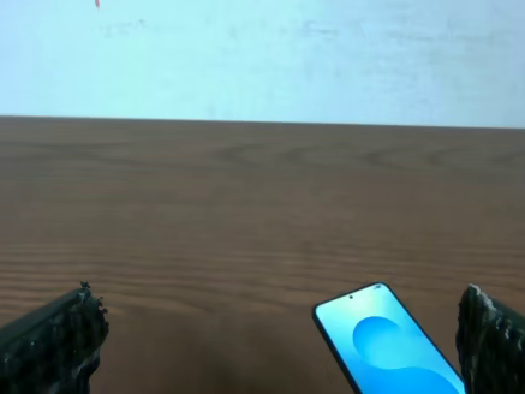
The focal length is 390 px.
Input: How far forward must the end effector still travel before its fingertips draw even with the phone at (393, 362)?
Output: 5.0in in the pointing direction.
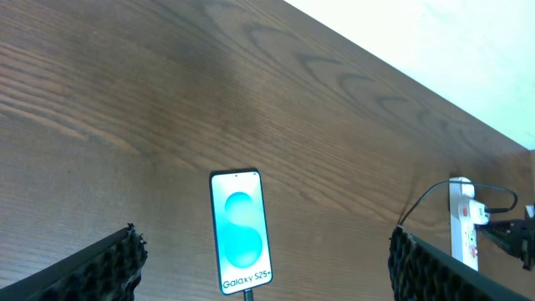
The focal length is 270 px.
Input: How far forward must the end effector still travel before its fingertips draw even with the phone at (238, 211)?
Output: 9.0in in the pointing direction.
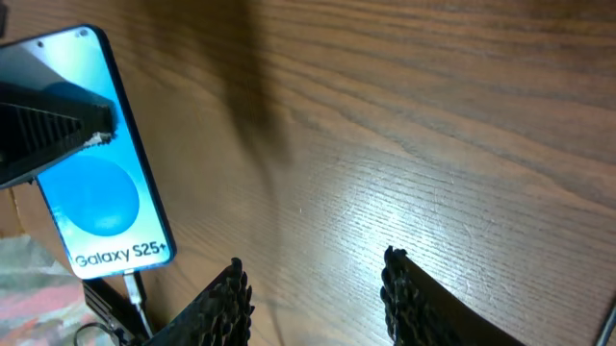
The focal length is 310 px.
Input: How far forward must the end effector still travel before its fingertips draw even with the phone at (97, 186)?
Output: 4.1in in the pointing direction.
